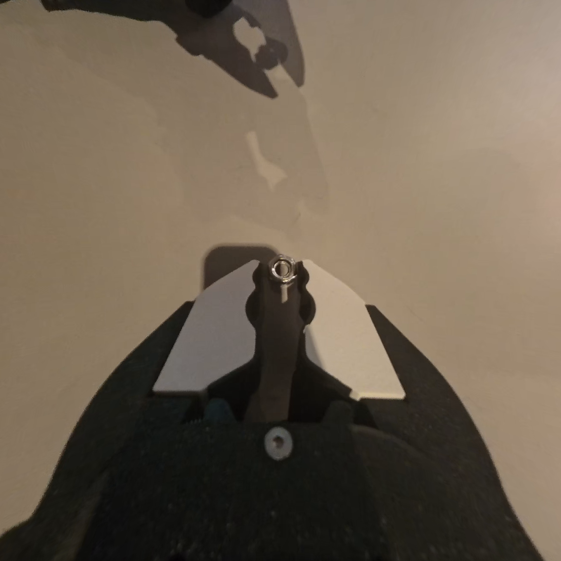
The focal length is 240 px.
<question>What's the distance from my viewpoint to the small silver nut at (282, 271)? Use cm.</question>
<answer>14.6 cm</answer>
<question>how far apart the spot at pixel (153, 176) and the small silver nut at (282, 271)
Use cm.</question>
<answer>10.8 cm</answer>
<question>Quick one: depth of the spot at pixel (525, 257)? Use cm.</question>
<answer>15.5 cm</answer>
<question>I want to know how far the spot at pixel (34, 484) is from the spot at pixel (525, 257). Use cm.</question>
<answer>31.5 cm</answer>
